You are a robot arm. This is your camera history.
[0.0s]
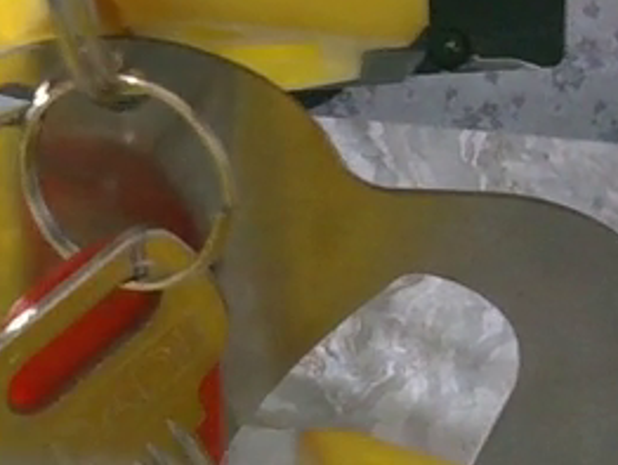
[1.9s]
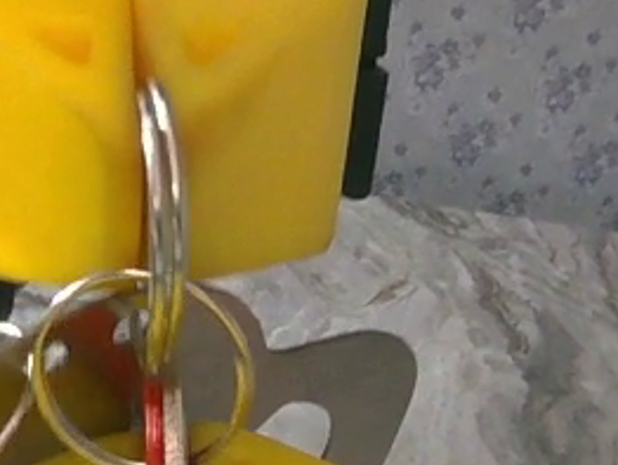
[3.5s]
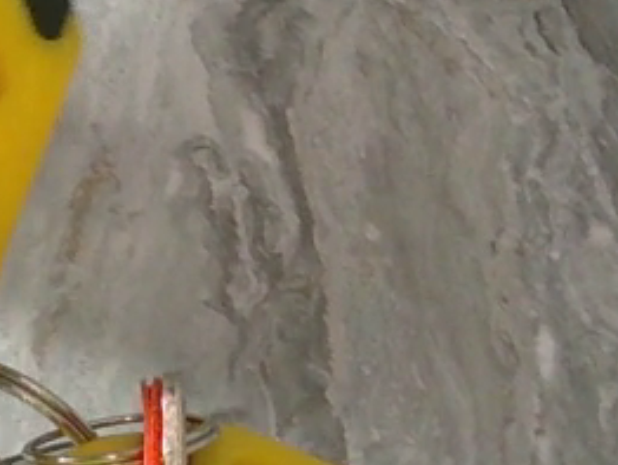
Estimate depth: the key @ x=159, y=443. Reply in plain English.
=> The key @ x=159, y=443 is at a depth of 7.7 cm.
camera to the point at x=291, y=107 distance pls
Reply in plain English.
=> The point at x=291, y=107 lies at roughly 53.8 cm from the camera.
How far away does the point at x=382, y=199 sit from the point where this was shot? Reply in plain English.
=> The distance between the camera and the point at x=382, y=199 comes out to 53.5 cm.
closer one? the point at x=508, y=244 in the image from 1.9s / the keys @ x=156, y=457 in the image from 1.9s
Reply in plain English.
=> From the camera's viewpoint, the closer of the point at x=508, y=244 in the image from 1.9s and the keys @ x=156, y=457 in the image from 1.9s is the keys @ x=156, y=457 in the image from 1.9s.
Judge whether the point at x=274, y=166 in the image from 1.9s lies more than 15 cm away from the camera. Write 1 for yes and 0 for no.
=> 0
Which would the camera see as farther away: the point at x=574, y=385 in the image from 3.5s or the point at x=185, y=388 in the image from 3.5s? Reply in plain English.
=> Between the point at x=574, y=385 in the image from 3.5s and the point at x=185, y=388 in the image from 3.5s, the more distant from the lens is the point at x=574, y=385 in the image from 3.5s.
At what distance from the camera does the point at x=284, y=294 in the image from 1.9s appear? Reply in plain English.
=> The distance between the lens and the point at x=284, y=294 in the image from 1.9s is 62.3 cm.
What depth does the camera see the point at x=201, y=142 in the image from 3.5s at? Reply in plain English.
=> From where the picture was taken, the point at x=201, y=142 in the image from 3.5s is about 49.2 cm away.
